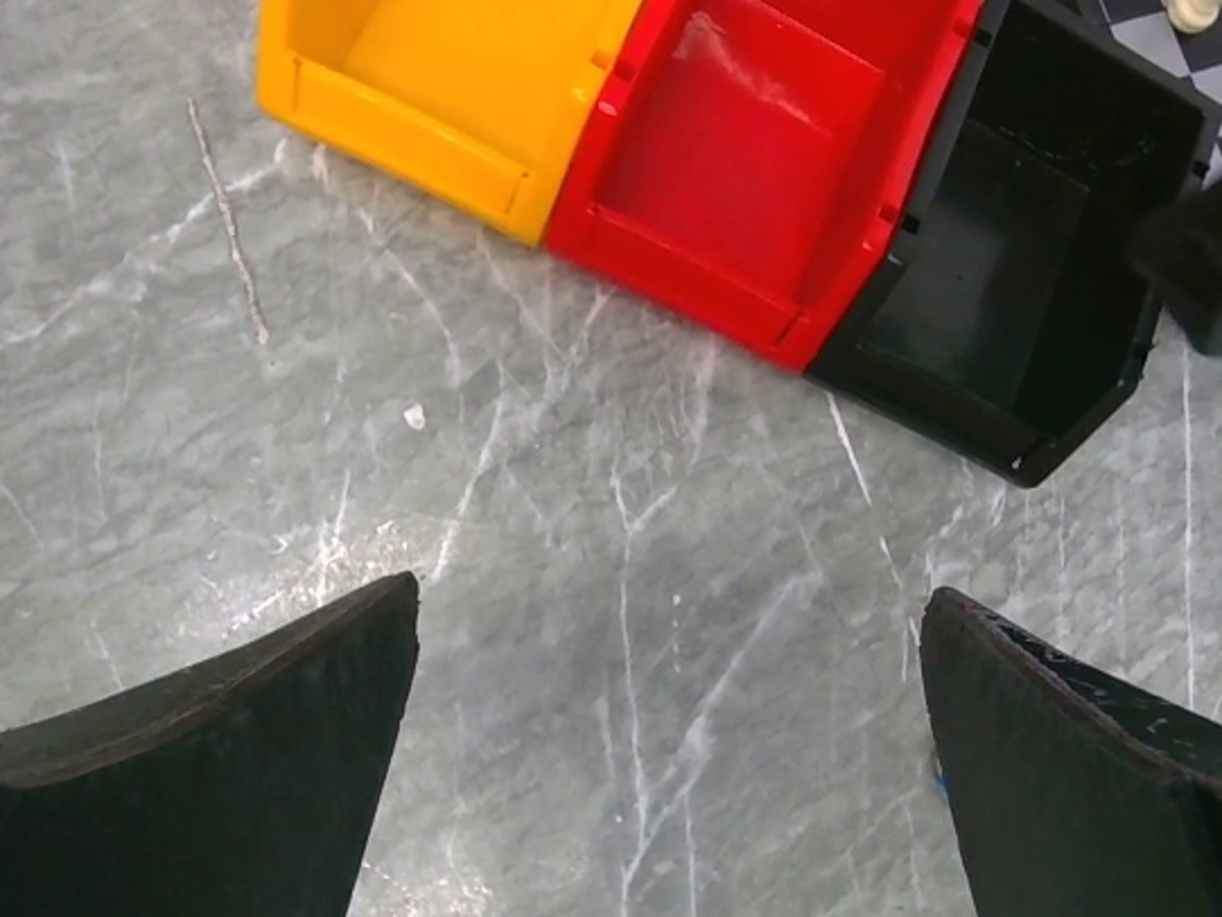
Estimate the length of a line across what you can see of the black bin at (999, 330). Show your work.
Real size ≈ 18.3 cm
Opposite edges: (942, 442), (1128, 50)
Apparent size = √((1128 − 942)² + (442 − 50)²) = 434 px
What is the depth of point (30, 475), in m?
0.335
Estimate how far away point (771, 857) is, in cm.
38.7
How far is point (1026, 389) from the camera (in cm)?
42.7
